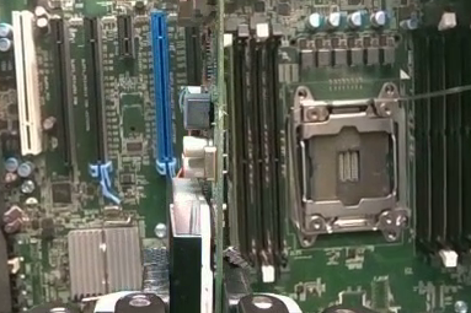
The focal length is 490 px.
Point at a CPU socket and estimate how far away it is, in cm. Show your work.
Pixel: (347, 145)
Edges: (345, 101), (350, 231)
Span in the image = √((350 − 345)² + (231 − 101)²) = 130 px
Actual span ≈ 8.3 cm
Depth = focal length × actual span ÷ span in the image = 490 × 8.3 ÷ 130 = 31.3 cm
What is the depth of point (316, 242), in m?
0.311
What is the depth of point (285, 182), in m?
0.307
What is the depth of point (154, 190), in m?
0.306
